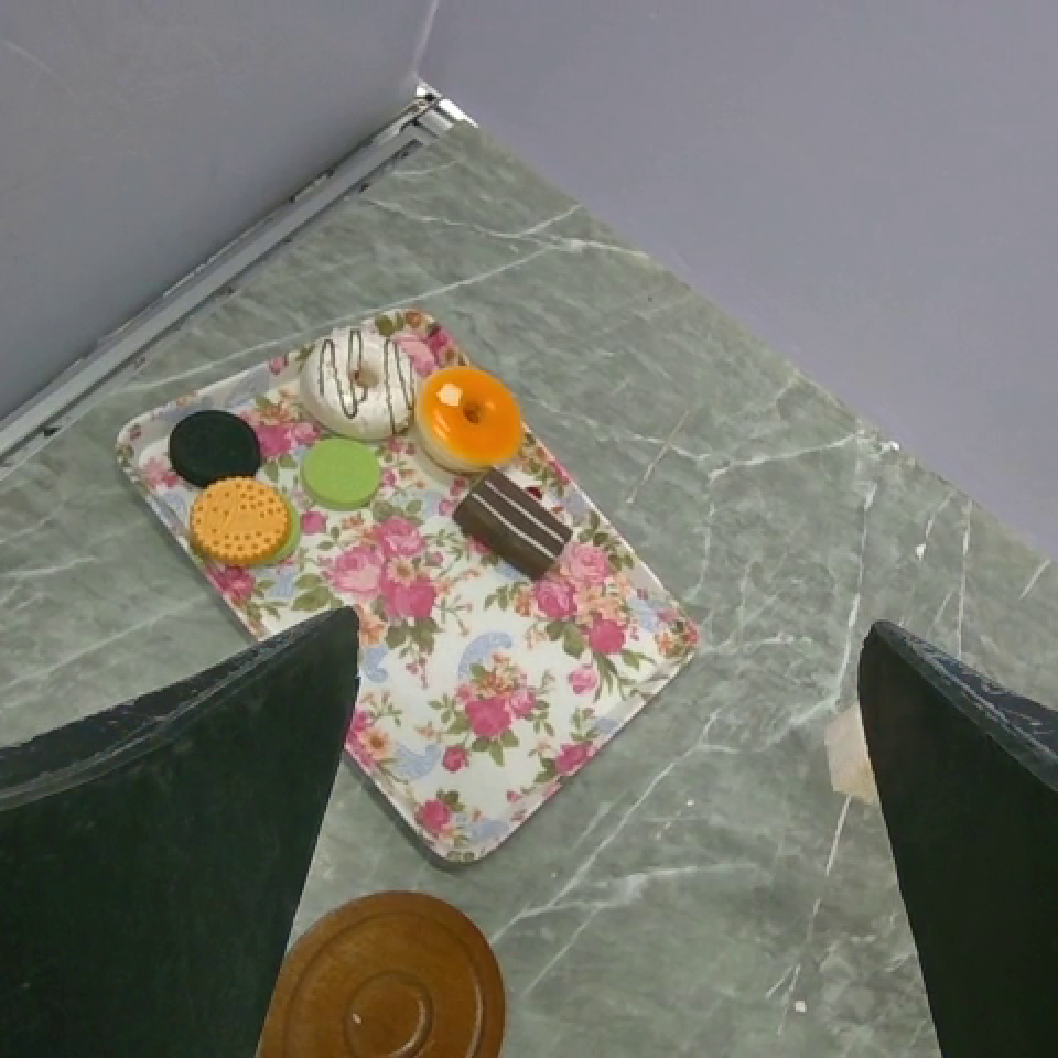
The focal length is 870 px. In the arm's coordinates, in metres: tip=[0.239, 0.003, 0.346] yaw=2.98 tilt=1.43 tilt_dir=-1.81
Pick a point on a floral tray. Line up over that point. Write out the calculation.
Floral tray: at (457, 640)
Going straight down, the gripper lands at: (309, 883)
Offset right in the image ~ 0.054 m
Offset up in the image ~ 0.134 m
Image right, in the arm's axes = (cos(yaw), sin(yaw)) = (cos(2.98), sin(2.98)) = (-0.987, 0.161)
Image up, in the arm's axes = (-sin(yaw), cos(yaw)) = (-0.161, -0.987)
Move = offset right * image right + offset up * image up = 0.054 * (-0.987, 0.161) + 0.134 * (-0.161, -0.987) = (-0.075, -0.124) m
Goal = tip + move = (0.239, 0.003) + (-0.075, -0.124) = (0.164, -0.121) m
Distance to move = sqrt((-0.075)**2 + (-0.124)**2) = 0.145 m
Lined up before moving (within 0.02 m)? 0.145 >= 0.02, so no
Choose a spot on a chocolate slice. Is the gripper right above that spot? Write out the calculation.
Chocolate slice: at (516, 525)
Going straight down, the gripper lands at: (309, 883)
Offset right in the image ~ 0.075 m
Offset up in the image ~ 0.202 m
Image right, in the arm's axes = (cos(yaw), sin(yaw)) = (cos(2.98), sin(2.98)) = (-0.987, 0.161)
Image up, in the arm's axes = (-sin(yaw), cos(yaw)) = (-0.161, -0.987)
Move = offset right * image right + offset up * image up = 0.075 * (-0.987, 0.161) + 0.202 * (-0.161, -0.987) = (-0.107, -0.187) m
Goal = tip + move = (0.239, 0.003) + (-0.107, -0.187) = (0.132, -0.184) m
Distance to move = sqrt((-0.107)**2 + (-0.187)**2) = 0.215 m
Lined up (within 0.02 m)? 0.215 >= 0.02, so no
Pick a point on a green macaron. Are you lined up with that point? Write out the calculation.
Green macaron: at (342, 472)
Going straight down, the gripper lands at: (309, 883)
Offset right in the image ~ -0.027 m (measured parallel to the ground, though from here the point appears right of the landing spot)
Offset up in the image ~ 0.220 m
Image right, in the arm's axes = (cos(yaw), sin(yaw)) = (cos(2.98), sin(2.98)) = (-0.987, 0.161)
Image up, in the arm's axes = (-sin(yaw), cos(yaw)) = (-0.161, -0.987)
Move = offset right * image right + offset up * image up = -0.027 * (-0.987, 0.161) + 0.220 * (-0.161, -0.987) = (-0.009, -0.221) m
Goal = tip + move = (0.239, 0.003) + (-0.009, -0.221) = (0.230, -0.218) m
Distance to move = sqrt((-0.009)**2 + (-0.221)**2) = 0.221 m
Lined up (within 0.02 m)? 0.221 >= 0.02, so no
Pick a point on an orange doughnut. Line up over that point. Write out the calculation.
Orange doughnut: at (470, 419)
Going straight down, the gripper lands at: (309, 883)
Offset right in the image ~ 0.039 m
Offset up in the image ~ 0.269 m
Image right, in the arm's axes = (cos(yaw), sin(yaw)) = (cos(2.98), sin(2.98)) = (-0.987, 0.161)
Image up, in the arm's axes = (-sin(yaw), cos(yaw)) = (-0.161, -0.987)
Move = offset right * image right + offset up * image up = 0.039 * (-0.987, 0.161) + 0.269 * (-0.161, -0.987) = (-0.082, -0.259) m
Goal = tip + move = (0.239, 0.003) + (-0.082, -0.259) = (0.157, -0.256) m
Distance to move = sqrt((-0.082)**2 + (-0.259)**2) = 0.272 m
Lined up before moving (within 0.02 m)? 0.272 >= 0.02, so no
